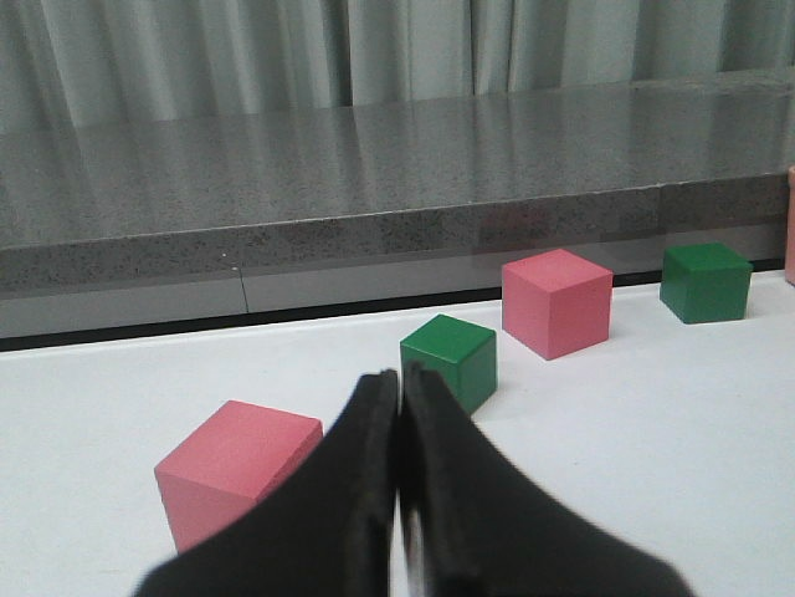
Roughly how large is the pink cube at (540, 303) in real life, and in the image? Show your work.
Real size ≈ 8.2 cm
Edges: (503, 305), (609, 302)
Size in pixels = √((609 - 503)² + (305 - 302)²) = 106 px
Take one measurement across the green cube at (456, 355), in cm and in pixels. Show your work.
Real size ≈ 6.7 cm
Edges: (417, 329), (496, 382)
Size in pixels = √((496 - 417)² + (382 - 329)²) = 95 px
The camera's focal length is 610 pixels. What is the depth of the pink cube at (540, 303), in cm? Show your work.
Depth = focal length · real size / size in pixels = 610 · 8.2 / 106 = 47.2 cm
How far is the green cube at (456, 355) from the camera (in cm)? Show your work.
Depth = focal length · real size / size in pixels = 610 · 6.7 / 95 = 43.0 cm
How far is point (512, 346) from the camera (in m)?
0.491
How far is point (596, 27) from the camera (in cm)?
112.6
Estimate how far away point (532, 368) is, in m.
0.460
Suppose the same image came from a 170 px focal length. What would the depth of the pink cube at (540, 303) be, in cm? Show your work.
Depth = focal length · real size / size in pixels = 170 · 8.2 / 106 = 13.2 cm
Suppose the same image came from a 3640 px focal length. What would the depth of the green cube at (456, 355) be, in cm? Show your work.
Depth = focal length · real size / size in pixels = 3640 · 6.7 / 95 = 256.7 cm
